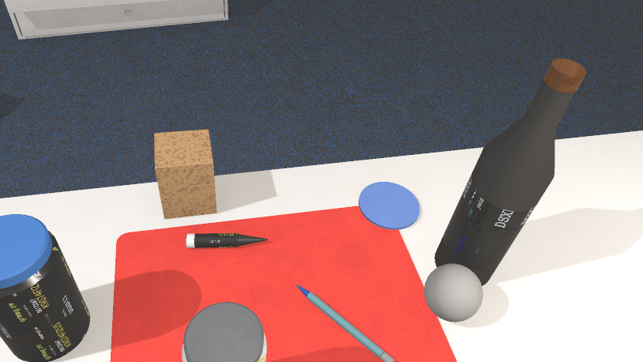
**I'd like the distance from the camera to the pen near column 347, row 326. Use centimeters. Roughly is fine. Leave out the unit.**
55

**I'd like the distance from the camera to the surface at column 575, row 103. Use centimeters. Roughly is fine. Leave out the unit.**
211

**Give the 3D distance separating the marker near column 219, row 240 and the jar near column 25, row 288. Use centimeters. Roughly is fine. Leave out the unit.**
23

**In three-dimensional space, how far apart are the bottle near column 509, row 179 and the pen near column 347, row 326 in centimeters? Roughly is fine. Leave out the unit.**
24

**The surface at column 475, row 77 to the surface at column 140, row 291, how far in centimeters? Roughly is fine. Leave out the unit.**
193

**nearer the camera? the marker near column 219, row 240 or the bottle near column 509, row 179**
bottle

**The jar near column 25, row 288 further away than the surface at column 478, row 276? Yes or no?**
no

